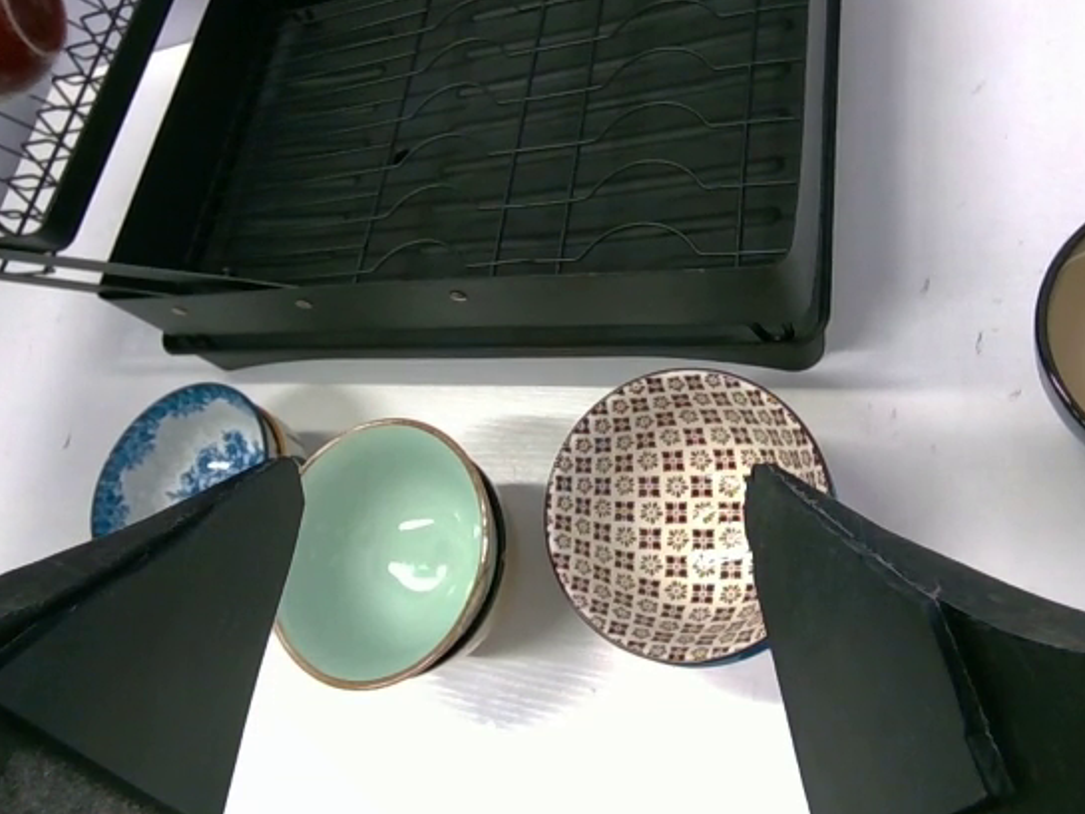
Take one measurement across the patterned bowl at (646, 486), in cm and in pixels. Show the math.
Physical span ≈ 11.5 cm
Opposite edges: (621, 646), (733, 377)
Apparent span = √((733 - 621)² + (646 - 377)²) = 291 px
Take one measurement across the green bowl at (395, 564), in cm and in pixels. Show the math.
Physical span ≈ 11.6 cm
Opposite edges: (370, 688), (416, 423)
Apparent span = √((416 - 370)² + (688 - 423)²) = 269 px
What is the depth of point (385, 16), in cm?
57.1
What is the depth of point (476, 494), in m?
0.353
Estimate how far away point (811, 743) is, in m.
0.111
